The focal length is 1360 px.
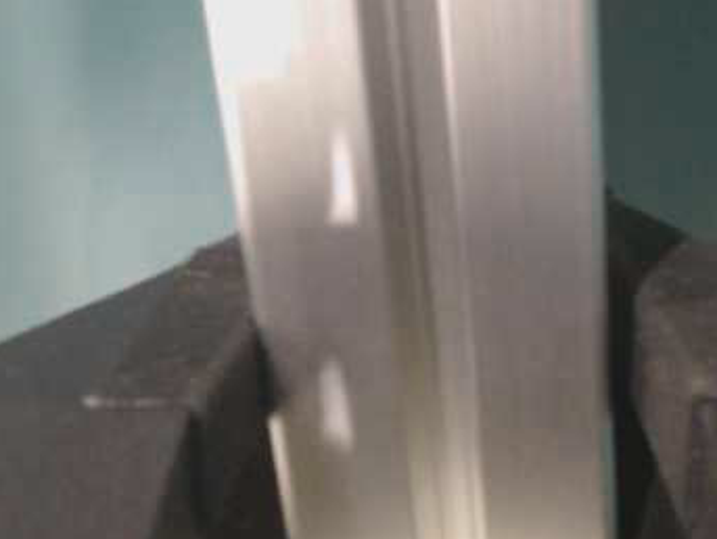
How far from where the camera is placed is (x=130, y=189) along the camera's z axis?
18.1cm

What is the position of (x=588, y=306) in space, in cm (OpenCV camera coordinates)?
(1.9, 0.3, 11.2)

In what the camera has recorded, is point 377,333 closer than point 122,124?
Yes

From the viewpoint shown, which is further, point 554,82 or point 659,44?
point 659,44

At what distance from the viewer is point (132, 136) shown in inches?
6.98

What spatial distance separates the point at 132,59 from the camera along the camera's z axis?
17.2cm

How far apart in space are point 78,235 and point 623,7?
7.8 cm

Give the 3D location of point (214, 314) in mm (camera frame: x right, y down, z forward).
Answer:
(-12, 4, 112)

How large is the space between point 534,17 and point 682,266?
0.093ft

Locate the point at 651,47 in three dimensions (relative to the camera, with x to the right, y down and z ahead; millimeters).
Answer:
(37, -28, 167)

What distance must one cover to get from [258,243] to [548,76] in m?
0.028

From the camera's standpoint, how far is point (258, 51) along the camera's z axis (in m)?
0.107

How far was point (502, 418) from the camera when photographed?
11.7 cm

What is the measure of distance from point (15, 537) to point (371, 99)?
4.5 cm

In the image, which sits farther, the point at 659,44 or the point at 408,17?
the point at 659,44

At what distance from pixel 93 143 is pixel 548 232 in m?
0.085

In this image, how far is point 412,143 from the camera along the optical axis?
0.365 feet

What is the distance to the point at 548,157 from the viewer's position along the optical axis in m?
0.108

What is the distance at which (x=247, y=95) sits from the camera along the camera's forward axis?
0.108m

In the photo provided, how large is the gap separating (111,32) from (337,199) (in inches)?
2.78

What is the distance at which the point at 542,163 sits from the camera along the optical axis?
108 millimetres
